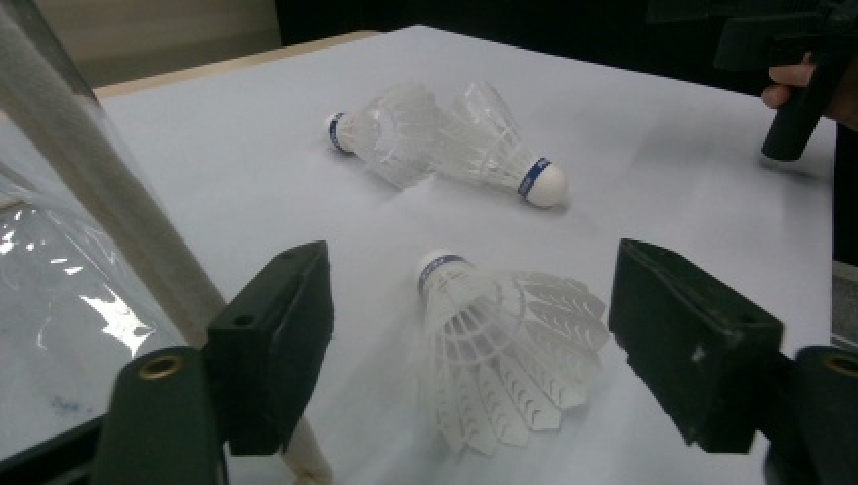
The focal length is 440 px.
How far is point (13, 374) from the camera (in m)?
0.16
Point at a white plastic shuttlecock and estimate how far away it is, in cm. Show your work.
Location: (517, 332)
Opposite edges: (428, 353), (600, 347)
Size in the image = √((600 - 428)² + (353 - 347)²) = 172 px
Actual size ≈ 6.4 cm
Distance = focal length · actual size / size in the image = 440 · 6.4 / 172 = 16.4 cm
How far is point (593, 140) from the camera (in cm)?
34.5
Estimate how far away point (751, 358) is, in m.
0.07
